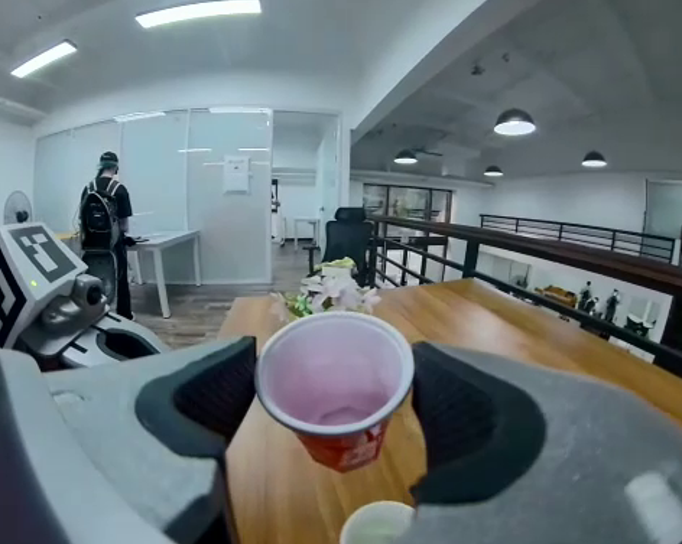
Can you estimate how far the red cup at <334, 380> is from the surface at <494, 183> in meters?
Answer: 7.42 metres
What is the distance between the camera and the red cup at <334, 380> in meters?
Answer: 0.11 metres
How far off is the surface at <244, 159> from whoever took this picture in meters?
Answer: 2.44 metres
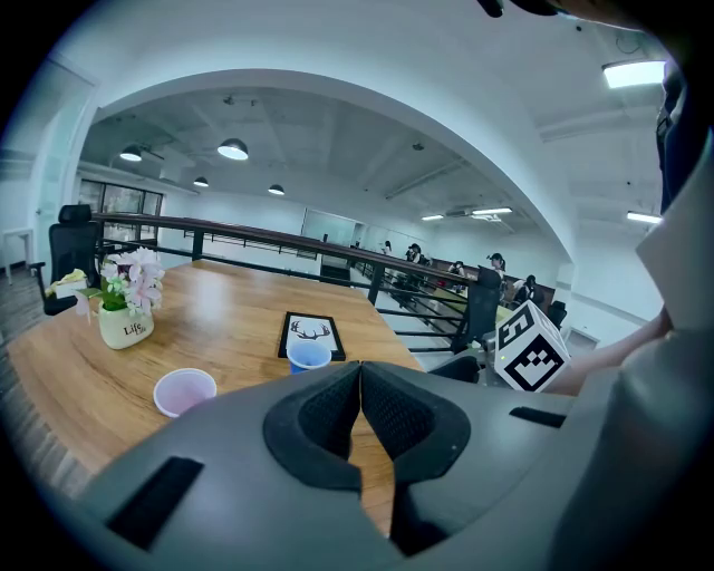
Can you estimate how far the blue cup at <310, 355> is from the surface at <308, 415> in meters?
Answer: 0.25 metres
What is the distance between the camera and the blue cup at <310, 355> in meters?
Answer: 0.29 metres
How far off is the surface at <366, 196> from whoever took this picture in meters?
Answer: 5.48 metres
